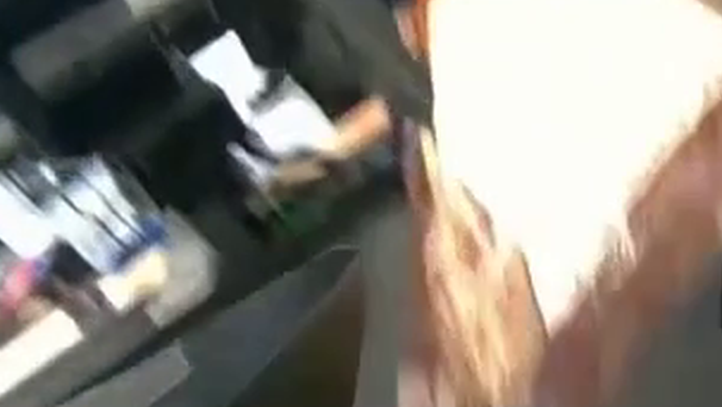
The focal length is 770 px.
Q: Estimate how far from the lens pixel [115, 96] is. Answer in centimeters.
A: 23
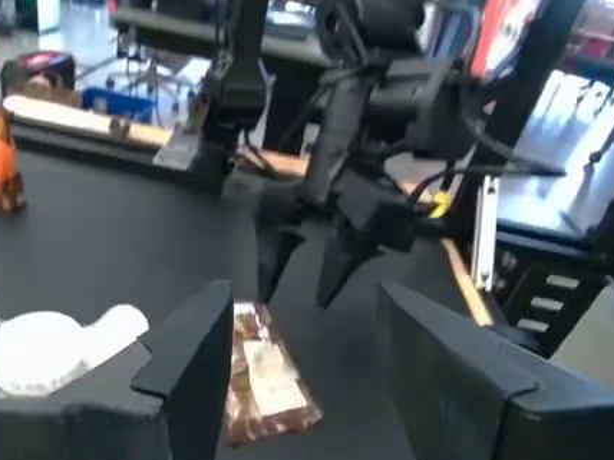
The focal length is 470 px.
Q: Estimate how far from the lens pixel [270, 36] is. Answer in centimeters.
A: 85
